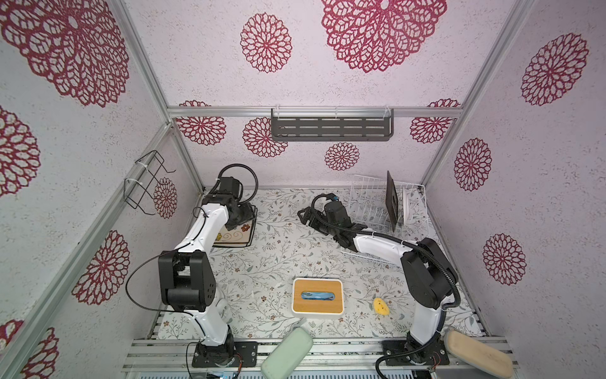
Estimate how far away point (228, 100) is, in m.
0.921
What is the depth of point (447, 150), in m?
1.076
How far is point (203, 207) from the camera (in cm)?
61.3
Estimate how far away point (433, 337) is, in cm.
61.6
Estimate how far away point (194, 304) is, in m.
0.493
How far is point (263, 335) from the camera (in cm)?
79.7
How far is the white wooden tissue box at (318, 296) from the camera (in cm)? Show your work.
Opposite edges: (291, 296), (344, 296)
True size: about 18.5 cm
Size in the image = 344 - 291 = 53 px
Focal length: about 230 px
Depth = focal length * true size / size in the image = 230 * 18.5 / 53 = 80.3 cm
